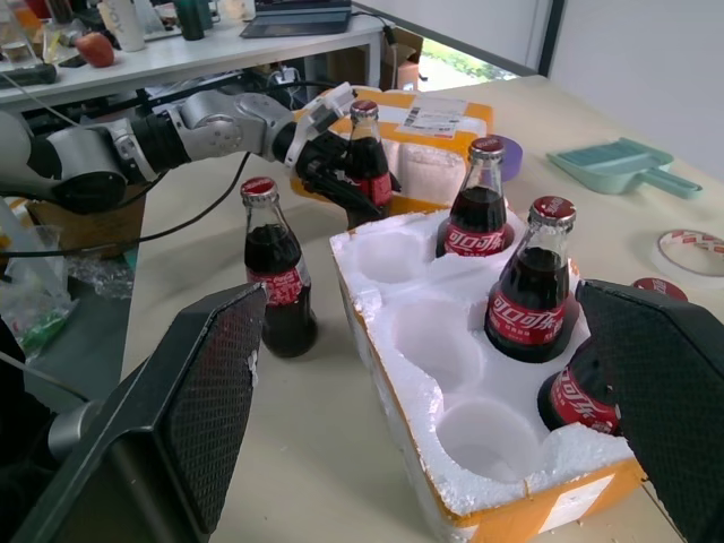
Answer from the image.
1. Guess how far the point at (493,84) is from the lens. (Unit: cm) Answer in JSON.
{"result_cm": 89.9}
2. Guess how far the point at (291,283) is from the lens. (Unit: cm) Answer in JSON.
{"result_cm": 36.7}
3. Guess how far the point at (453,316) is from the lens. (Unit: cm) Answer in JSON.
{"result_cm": 34.4}
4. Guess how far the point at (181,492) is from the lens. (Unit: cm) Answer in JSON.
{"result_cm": 6.3}
